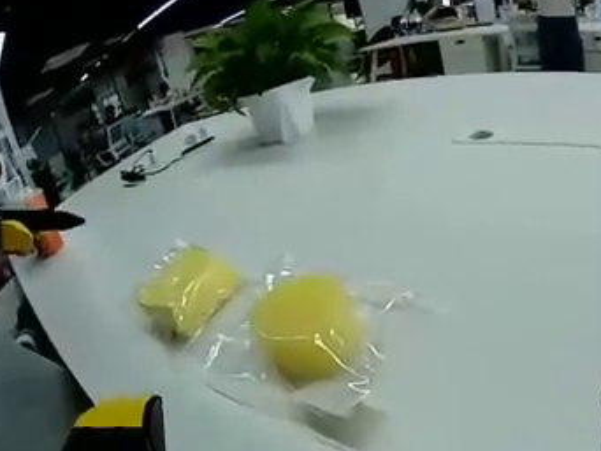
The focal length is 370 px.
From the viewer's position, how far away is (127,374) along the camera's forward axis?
325 mm

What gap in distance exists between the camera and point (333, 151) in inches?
26.13

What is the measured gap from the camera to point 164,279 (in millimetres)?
373

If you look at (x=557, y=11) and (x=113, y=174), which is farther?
(x=557, y=11)

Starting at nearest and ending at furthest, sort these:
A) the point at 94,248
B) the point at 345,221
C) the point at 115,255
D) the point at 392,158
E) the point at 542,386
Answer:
the point at 542,386, the point at 345,221, the point at 392,158, the point at 115,255, the point at 94,248

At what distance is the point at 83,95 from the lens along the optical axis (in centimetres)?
531.3

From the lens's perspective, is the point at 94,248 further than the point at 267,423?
Yes

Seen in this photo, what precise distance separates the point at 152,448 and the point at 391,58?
13.351ft

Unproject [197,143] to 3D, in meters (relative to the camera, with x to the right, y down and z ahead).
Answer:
(-0.343, -0.265, 1.161)

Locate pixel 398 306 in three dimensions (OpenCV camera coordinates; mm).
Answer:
(77, 65, 285)

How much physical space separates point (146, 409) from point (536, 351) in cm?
22.8

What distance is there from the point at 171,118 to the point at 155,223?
5897mm

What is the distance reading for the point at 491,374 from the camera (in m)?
0.200

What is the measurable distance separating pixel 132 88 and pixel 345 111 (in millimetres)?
6338

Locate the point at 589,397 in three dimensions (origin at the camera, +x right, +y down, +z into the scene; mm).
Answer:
(165, 104, 151)

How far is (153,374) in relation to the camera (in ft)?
1.027

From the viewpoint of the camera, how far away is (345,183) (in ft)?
1.724

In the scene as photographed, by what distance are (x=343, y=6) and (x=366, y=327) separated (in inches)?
255.62

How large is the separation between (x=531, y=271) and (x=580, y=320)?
68mm

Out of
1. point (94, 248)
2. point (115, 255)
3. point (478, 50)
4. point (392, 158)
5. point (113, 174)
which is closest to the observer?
point (392, 158)

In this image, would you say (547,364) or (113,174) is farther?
(113,174)

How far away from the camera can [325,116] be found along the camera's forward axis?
0.938 metres

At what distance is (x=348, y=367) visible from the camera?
244 mm
